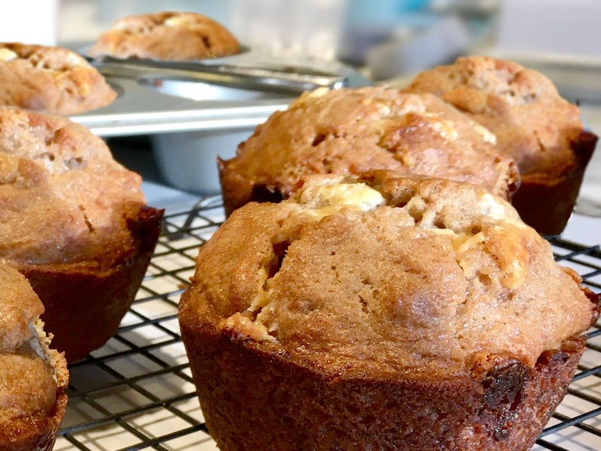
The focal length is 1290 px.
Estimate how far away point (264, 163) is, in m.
0.35
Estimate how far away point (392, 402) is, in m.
0.27
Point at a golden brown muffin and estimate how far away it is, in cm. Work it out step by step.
Pixel: (362, 144)
Opposite edges: (218, 162), (491, 137)
Apparent size = sqrt((491 - 218)^2 + (162 - 137)^2) = 274 px
True size ≈ 7.3 cm
Distance = focal length * true size / apparent size = 1290 * 7.3 / 274 = 34.4 cm
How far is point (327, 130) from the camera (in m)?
0.34
